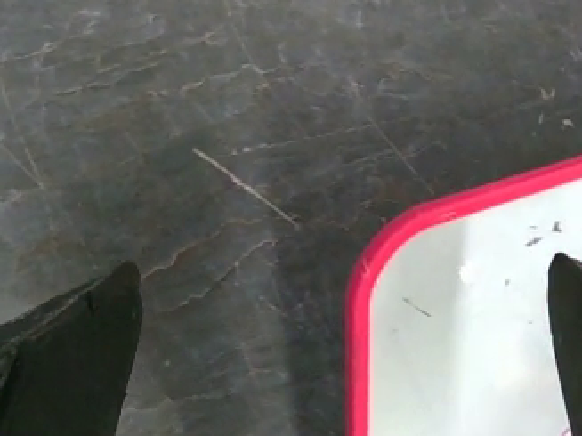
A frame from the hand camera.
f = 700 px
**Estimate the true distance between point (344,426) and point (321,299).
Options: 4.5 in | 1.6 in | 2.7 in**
2.7 in

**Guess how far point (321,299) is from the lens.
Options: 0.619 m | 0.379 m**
0.379 m

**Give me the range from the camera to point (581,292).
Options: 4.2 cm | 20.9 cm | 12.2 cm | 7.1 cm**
12.2 cm

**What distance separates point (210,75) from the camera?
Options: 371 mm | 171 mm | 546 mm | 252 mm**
371 mm

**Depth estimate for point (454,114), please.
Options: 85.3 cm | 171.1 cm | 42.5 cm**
42.5 cm

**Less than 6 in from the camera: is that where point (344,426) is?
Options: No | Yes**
No

